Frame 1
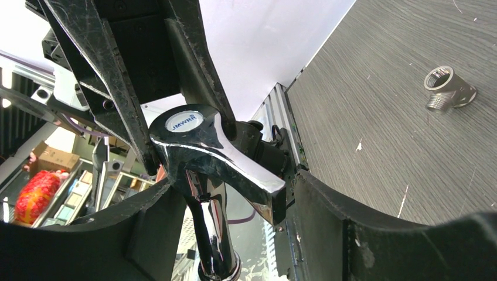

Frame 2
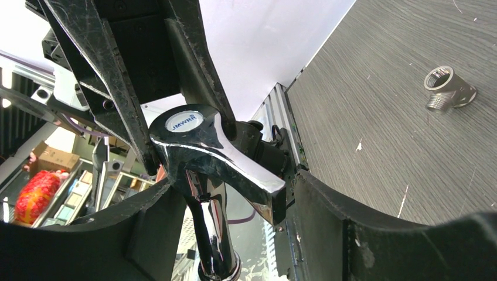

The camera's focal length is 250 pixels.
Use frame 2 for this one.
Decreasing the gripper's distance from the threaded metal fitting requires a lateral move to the right.
